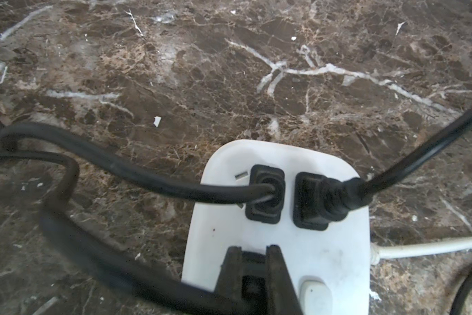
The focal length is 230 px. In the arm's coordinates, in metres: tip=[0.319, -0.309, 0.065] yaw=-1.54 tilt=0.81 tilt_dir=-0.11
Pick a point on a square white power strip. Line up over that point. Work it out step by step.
Square white power strip: pixel (328, 262)
Spot straight below the gripper: (251, 259)
Gap right in the picture ≈ 0.043 m
Gap up in the picture ≈ -0.006 m
Picture right, in the arm's axes = (cos(yaw), sin(yaw)) = (cos(-1.54), sin(-1.54)) = (0.031, -1.000)
Picture up, in the arm's axes = (-sin(yaw), cos(yaw)) = (1.000, 0.031)
Move = gap right × picture right + gap up × picture up = 0.043 × (0.031, -1.000) + (-0.006) × (1.000, 0.031) = (-0.005, -0.043) m
New position = tip + move = (0.319, -0.309) + (-0.005, -0.043) = (0.314, -0.352) m
Distance to move = √((-0.005)² + (-0.043)²) = 0.043 m
Lined up before moving (within 0.02 m)? 0.043 ≥ 0.02, so no
